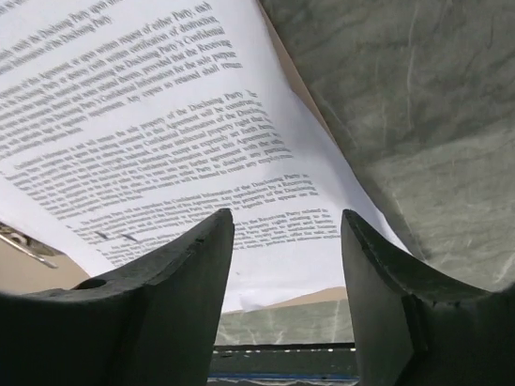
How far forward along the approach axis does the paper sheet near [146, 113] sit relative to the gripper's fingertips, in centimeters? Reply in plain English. Measured along the approach axis, the fingertips are short of the paper sheet near [146, 113] by 4.1 cm.
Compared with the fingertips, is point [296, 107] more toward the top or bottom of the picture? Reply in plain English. Point [296, 107] is nearer the top of the picture than the fingertips.
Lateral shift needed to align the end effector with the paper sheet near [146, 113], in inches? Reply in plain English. The lateral offset of the paper sheet near [146, 113] from the gripper fingertips is 2.4 in left.
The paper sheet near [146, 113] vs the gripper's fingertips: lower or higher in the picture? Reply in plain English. In the picture, the paper sheet near [146, 113] appears higher than the gripper's fingertips.
